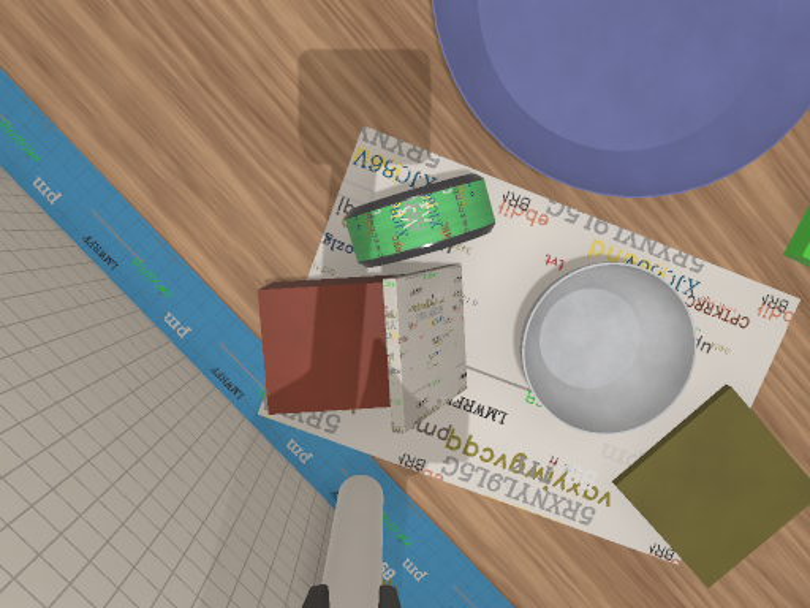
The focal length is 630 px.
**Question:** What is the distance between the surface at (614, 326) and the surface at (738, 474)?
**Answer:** 137mm

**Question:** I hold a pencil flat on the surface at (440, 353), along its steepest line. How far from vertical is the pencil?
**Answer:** 28 deg

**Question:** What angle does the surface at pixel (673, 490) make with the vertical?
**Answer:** 90 deg

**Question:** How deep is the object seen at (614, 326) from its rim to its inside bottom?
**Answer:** 38mm

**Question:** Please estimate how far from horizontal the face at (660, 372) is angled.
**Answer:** 61 deg

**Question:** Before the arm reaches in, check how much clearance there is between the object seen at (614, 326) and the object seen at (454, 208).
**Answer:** 50mm

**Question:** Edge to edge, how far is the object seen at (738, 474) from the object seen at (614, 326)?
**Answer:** 44mm

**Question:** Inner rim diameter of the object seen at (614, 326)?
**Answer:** 105mm

